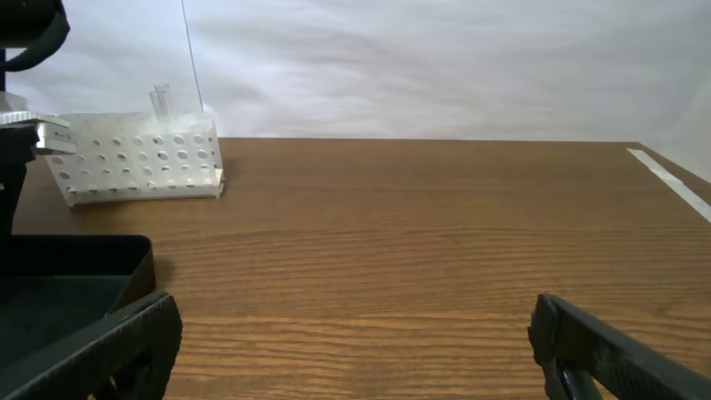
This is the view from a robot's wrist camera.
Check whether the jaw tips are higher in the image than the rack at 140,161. no
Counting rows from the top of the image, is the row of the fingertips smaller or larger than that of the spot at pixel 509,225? larger
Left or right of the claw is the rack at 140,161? left
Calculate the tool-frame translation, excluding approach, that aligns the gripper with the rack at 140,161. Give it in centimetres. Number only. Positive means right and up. (-25, -8)
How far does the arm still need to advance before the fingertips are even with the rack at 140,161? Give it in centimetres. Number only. 32
